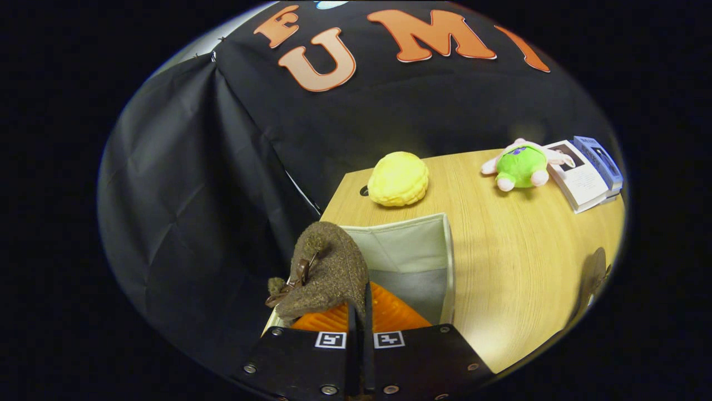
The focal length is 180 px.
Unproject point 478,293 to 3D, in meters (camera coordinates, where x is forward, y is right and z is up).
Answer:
(0.230, 0.200, -0.168)

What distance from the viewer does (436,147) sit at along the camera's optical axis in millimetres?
604

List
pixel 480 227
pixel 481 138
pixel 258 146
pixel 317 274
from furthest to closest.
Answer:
1. pixel 258 146
2. pixel 481 138
3. pixel 480 227
4. pixel 317 274

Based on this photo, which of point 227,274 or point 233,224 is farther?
point 233,224

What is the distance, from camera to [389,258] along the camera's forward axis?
10.26 inches

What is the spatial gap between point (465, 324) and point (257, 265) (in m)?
0.736

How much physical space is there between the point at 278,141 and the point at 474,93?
84.8cm

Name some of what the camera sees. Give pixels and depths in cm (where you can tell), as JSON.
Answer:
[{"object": "shoe", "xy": [328, 273], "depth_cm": 12.3}, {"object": "tabletop", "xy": [518, 262]}, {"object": "book", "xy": [582, 179]}, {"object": "yellow plush", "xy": [398, 179], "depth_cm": 40.8}, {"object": "open storage box", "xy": [415, 244], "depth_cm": 22.6}, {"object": "green plush toy", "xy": [520, 165]}]

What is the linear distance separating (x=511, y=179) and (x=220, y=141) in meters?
1.001

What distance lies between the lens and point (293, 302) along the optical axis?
0.098m

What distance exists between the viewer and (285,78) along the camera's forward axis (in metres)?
0.527

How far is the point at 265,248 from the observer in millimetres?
687

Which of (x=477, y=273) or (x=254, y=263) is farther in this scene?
(x=254, y=263)

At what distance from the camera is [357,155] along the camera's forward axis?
29.76 inches

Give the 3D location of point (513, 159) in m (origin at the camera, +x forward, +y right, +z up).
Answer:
(0.291, 0.343, 0.125)

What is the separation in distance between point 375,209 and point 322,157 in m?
0.472

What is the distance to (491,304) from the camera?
7.93 inches

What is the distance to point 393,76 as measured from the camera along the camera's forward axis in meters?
0.445
